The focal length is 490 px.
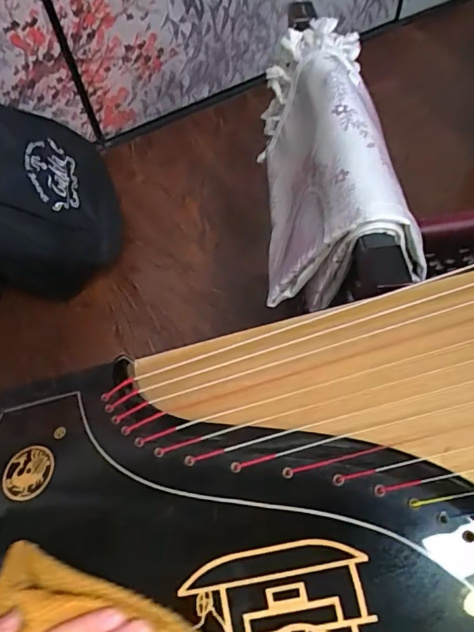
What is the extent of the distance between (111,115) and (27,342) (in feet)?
1.991

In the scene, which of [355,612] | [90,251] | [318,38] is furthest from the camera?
[90,251]

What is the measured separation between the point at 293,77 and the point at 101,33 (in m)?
0.686

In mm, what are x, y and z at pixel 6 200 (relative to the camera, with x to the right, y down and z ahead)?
(-406, -204, 861)

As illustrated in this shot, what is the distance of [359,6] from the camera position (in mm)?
1328

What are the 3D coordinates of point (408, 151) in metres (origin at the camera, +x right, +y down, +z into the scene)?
(0.453, -0.434, 1.286)

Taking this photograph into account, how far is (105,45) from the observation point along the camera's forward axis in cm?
107.9

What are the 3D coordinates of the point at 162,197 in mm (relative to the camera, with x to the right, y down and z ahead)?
(-189, -299, 1230)

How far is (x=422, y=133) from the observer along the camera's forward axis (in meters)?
1.259

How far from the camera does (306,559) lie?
0.295 meters

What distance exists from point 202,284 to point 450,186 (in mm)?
724

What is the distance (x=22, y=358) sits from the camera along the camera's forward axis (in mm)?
1023

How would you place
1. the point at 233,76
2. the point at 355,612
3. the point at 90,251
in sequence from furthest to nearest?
1. the point at 233,76
2. the point at 90,251
3. the point at 355,612

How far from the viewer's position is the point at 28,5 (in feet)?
3.057

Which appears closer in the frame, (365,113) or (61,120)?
(365,113)

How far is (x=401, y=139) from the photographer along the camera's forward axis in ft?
4.230

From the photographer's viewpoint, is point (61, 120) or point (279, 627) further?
point (61, 120)

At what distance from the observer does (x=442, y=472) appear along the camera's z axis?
0.950ft

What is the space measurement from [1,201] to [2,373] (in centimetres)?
36.0

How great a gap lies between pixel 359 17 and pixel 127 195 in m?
0.837

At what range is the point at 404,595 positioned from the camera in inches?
11.05

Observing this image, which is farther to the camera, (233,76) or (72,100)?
(233,76)

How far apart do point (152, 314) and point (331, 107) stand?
68.7 cm
